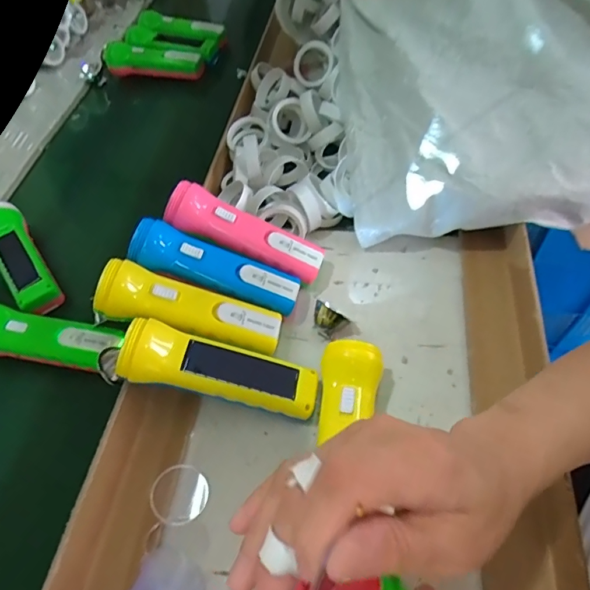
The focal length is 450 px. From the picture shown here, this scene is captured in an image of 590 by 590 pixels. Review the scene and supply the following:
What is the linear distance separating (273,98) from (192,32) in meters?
0.299

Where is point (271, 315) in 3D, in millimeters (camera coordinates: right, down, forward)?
(-21, 19, 412)

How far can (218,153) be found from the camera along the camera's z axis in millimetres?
548

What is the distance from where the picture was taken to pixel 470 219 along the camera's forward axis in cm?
43.7

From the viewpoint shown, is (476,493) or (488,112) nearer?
(476,493)

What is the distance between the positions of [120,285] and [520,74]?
1.350 ft

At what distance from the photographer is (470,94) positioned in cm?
43.2

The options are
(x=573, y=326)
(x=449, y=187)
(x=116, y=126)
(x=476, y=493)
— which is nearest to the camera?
(x=476, y=493)

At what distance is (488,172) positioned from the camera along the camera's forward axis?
41.2cm

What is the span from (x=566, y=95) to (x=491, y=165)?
89 millimetres

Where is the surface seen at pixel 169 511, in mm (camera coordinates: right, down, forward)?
(-95, 165, 346)

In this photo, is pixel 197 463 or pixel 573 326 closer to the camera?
pixel 197 463

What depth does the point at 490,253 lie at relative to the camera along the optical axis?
1.532ft

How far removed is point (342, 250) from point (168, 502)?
29.1 cm

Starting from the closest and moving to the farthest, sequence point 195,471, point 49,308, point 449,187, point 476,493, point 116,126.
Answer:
point 476,493
point 195,471
point 449,187
point 49,308
point 116,126

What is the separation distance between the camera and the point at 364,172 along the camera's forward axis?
46.1 centimetres

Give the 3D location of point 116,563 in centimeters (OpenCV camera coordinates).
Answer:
(-12.9, 19.4, 32.8)

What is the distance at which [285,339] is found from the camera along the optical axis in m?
0.440

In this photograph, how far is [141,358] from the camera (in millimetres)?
342

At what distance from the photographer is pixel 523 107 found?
0.416 m

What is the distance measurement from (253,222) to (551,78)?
304mm

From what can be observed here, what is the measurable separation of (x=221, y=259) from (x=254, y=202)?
10.5cm

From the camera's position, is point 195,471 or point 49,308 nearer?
point 195,471
